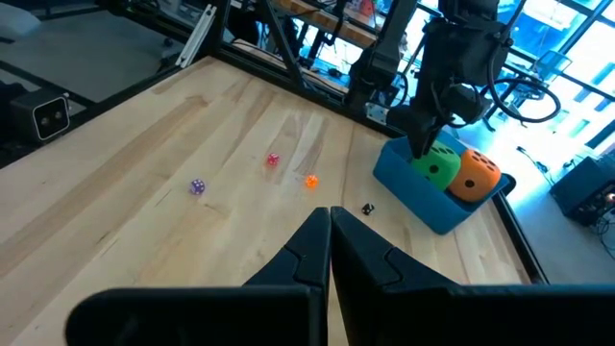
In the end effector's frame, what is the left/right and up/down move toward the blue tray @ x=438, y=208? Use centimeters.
20.3cm to the right, then 17.7cm down.
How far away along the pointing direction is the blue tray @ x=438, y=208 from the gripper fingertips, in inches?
~13.9in.
